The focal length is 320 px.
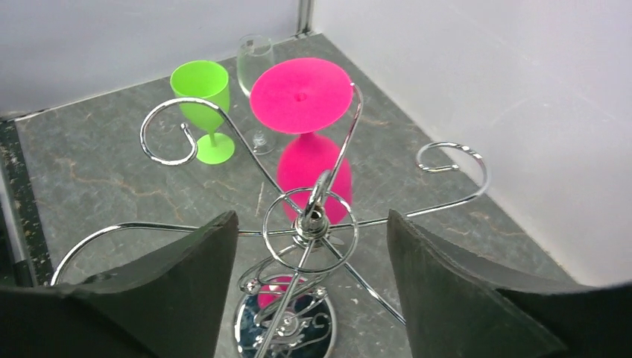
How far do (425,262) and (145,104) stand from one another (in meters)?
0.69

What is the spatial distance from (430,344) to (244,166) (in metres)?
0.53

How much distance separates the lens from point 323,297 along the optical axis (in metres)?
0.47

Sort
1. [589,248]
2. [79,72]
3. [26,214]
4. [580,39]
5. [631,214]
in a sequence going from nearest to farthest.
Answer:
[580,39] → [631,214] → [26,214] → [589,248] → [79,72]

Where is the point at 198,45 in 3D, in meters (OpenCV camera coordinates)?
(-0.279, -0.325, 0.771)

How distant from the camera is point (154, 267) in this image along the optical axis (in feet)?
0.27

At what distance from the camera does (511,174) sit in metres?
0.59

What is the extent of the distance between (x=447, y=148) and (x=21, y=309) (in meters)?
0.72

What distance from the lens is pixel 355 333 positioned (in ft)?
1.51

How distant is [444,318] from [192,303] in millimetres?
71

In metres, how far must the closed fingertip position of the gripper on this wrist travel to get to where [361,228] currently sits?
0.42

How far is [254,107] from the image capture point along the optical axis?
0.23m

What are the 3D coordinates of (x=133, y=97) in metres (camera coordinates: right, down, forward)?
(-0.375, -0.171, 0.660)

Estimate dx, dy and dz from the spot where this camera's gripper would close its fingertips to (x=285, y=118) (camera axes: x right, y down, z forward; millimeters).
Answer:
(-19, -60, 75)

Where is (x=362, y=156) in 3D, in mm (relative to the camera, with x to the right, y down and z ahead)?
(97, -48, 648)

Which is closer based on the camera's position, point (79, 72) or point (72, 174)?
point (72, 174)

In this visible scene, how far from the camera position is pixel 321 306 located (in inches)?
18.28

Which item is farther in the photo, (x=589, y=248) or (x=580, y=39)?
(x=589, y=248)

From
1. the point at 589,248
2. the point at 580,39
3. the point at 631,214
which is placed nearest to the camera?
the point at 580,39

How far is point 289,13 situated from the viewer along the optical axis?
0.86 m

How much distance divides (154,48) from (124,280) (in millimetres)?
784

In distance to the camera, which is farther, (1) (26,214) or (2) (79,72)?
(2) (79,72)

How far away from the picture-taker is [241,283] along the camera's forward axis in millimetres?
475

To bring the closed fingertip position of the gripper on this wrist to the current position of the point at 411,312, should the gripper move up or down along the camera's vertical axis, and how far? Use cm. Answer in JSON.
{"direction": "down", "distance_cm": 3.0}

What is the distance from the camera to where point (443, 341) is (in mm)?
85

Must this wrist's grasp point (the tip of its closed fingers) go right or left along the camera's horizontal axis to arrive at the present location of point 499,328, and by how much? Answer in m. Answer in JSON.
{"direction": "right", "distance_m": 0.036}

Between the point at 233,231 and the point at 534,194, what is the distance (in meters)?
0.61
